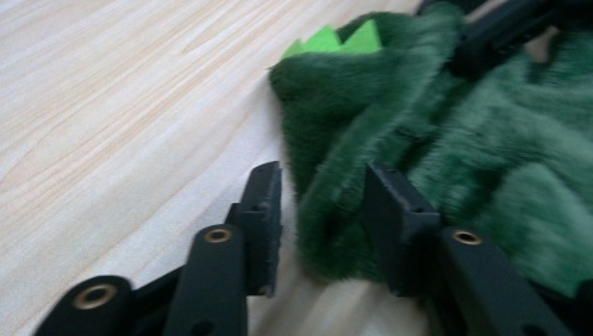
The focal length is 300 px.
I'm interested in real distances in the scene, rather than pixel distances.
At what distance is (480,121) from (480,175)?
0.030 metres

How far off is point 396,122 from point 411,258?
47 millimetres

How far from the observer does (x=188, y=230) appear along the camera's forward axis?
0.380 feet

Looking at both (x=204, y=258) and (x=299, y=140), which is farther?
(x=299, y=140)

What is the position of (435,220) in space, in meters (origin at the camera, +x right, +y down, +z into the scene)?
(0.032, 0.012, 0.070)

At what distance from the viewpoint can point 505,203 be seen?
9.3 centimetres

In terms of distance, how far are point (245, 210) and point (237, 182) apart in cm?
5.3

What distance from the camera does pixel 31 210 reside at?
11.5cm

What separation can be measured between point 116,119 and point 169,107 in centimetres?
2.4

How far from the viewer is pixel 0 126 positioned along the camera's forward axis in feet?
0.430

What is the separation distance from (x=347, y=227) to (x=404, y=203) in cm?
2.8

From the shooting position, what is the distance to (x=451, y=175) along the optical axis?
3.87 inches

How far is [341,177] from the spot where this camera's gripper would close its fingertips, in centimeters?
2.0

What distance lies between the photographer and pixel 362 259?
0.105 m

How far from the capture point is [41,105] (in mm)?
137

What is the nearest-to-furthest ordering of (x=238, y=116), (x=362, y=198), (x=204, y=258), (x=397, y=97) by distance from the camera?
(x=204, y=258), (x=362, y=198), (x=397, y=97), (x=238, y=116)

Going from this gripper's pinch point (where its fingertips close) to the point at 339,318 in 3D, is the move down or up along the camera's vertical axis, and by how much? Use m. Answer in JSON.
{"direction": "down", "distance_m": 0.045}

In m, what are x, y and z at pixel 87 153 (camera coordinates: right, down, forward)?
(-0.089, -0.006, 0.128)

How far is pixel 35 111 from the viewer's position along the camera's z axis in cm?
13.6

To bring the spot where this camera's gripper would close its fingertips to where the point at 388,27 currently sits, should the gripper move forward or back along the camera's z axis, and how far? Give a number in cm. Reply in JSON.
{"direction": "forward", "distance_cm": 2.3}

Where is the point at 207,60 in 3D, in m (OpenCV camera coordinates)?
(-0.046, -0.056, 0.158)

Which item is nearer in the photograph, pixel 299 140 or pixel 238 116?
pixel 299 140

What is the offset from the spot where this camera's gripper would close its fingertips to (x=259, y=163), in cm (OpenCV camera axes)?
(-2.6, -1.0, 1.8)

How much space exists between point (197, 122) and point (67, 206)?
6.1cm

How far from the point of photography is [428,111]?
0.415 feet

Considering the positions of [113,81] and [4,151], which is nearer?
[4,151]

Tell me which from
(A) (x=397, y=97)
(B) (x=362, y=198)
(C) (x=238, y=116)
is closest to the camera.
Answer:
(B) (x=362, y=198)
